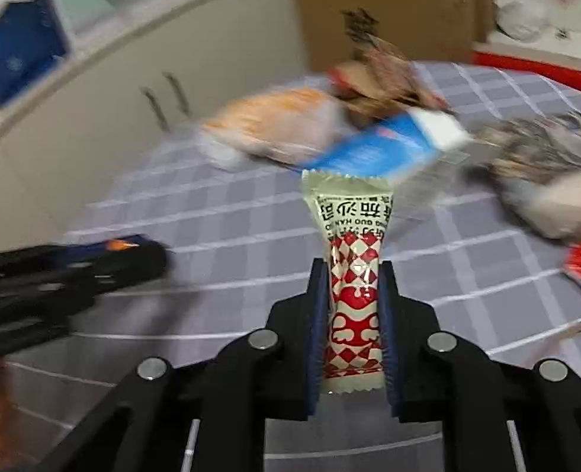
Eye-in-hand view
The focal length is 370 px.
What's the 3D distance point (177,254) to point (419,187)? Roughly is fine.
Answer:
16 centimeters
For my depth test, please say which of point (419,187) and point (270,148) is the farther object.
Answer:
point (270,148)
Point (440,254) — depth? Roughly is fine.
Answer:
19 centimeters
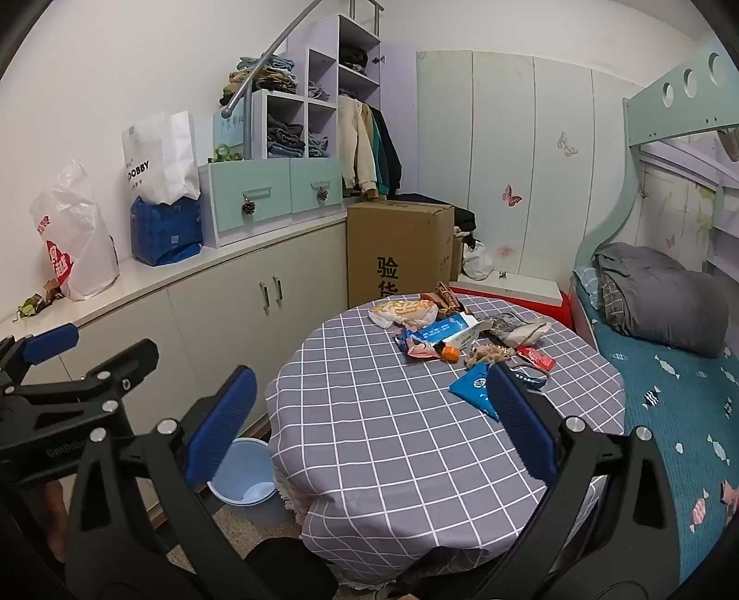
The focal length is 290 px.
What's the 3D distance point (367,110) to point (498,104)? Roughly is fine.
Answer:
81 centimeters
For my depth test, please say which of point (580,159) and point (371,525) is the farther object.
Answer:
point (580,159)
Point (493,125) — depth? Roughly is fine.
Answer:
143 centimeters
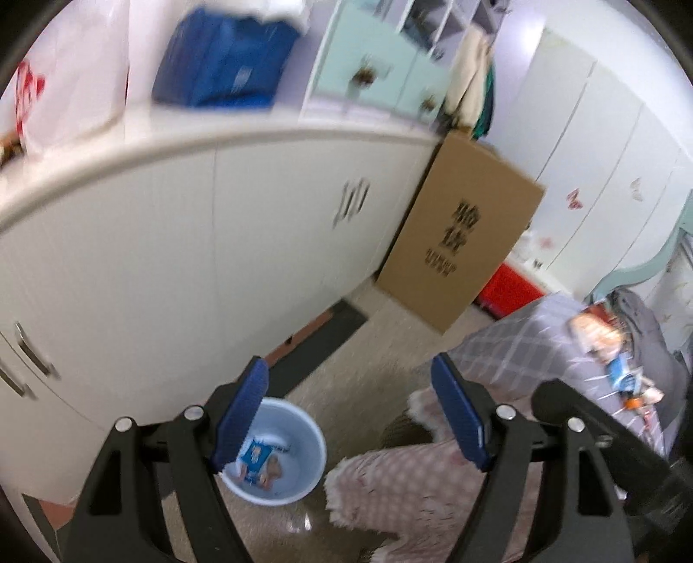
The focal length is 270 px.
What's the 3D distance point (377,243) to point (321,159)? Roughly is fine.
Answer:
62 centimeters
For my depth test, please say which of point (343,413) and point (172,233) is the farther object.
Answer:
point (343,413)
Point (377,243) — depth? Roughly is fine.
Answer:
106 centimeters
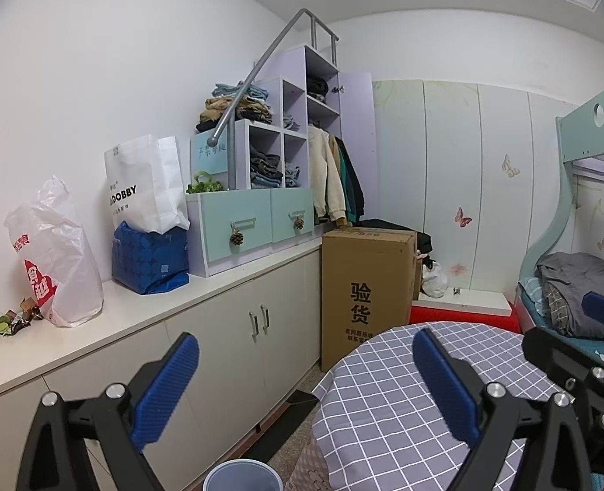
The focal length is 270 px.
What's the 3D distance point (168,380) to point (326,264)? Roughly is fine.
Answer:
128 centimeters
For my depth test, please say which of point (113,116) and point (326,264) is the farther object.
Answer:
point (326,264)
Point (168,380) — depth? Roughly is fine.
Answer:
8 centimeters
